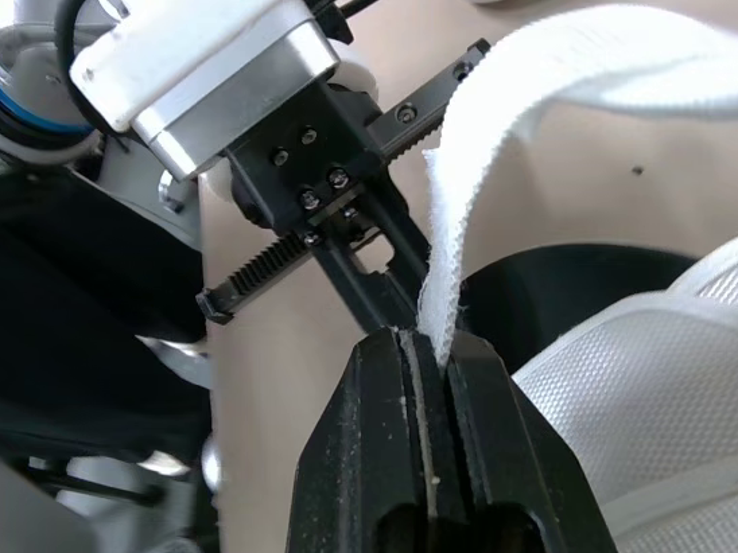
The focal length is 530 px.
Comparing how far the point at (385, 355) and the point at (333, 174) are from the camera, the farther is the point at (333, 174).
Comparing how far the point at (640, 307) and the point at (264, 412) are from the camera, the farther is the point at (264, 412).
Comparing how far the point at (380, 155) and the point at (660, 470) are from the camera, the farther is the point at (380, 155).
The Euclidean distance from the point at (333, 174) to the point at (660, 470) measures 10.0 cm.
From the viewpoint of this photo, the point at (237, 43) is 9.8 cm away.
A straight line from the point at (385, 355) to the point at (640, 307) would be 7.2 cm long.
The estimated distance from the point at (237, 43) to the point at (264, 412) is 17.8 cm.
